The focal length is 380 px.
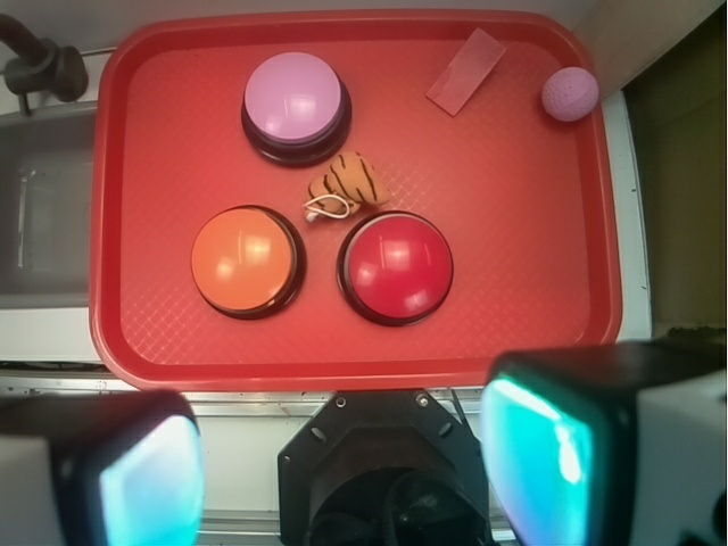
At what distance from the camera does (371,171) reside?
25.8 cm

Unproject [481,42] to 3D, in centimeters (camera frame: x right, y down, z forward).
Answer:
(10.7, -18.5, 28.3)

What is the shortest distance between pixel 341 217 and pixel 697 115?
10.92 inches

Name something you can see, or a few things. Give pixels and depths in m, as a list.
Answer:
- pink button (295, 99): 0.271 m
- plush tiger (350, 183): 0.256 m
- glossy orange domed button (243, 259): 0.263 m
- tray (547, 306): 0.297 m
- dimpled ball (568, 92): 0.275 m
- red button (397, 264): 0.263 m

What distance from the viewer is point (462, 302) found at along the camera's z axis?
294 mm

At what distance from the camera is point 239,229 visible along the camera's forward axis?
0.27m

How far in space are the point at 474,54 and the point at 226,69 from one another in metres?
0.20

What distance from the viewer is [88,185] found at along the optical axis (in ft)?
0.98

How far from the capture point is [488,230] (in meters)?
0.30

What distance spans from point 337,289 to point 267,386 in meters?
0.09

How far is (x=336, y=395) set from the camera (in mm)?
276

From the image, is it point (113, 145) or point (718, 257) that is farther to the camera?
point (113, 145)

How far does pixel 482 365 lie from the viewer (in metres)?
0.28

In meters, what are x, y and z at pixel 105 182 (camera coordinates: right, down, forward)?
(-0.191, -0.076, 0.288)

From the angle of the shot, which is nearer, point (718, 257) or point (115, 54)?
point (718, 257)

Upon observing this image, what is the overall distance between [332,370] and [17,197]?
304 millimetres

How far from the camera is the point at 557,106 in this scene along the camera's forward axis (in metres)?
0.28
